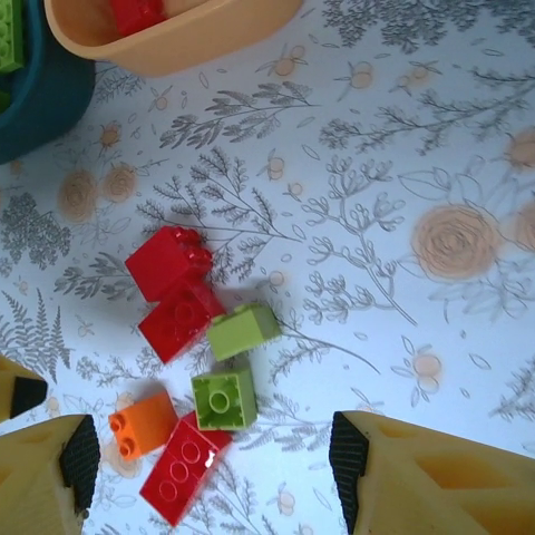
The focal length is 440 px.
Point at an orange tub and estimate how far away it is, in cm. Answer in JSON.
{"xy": [214, 28], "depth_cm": 23.7}
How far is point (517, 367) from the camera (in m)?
0.209
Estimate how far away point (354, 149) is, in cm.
24.6
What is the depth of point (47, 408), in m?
0.350
